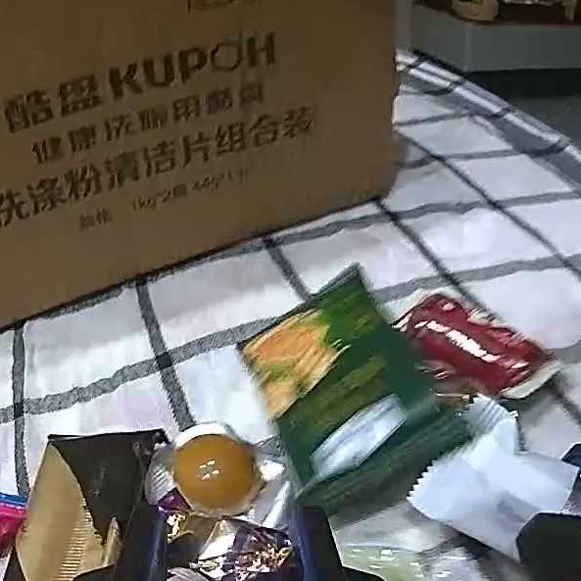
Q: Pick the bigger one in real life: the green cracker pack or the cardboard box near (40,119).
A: cardboard box
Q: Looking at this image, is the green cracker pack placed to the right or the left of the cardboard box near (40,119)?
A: right
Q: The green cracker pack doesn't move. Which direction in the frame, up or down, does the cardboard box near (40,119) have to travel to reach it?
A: down
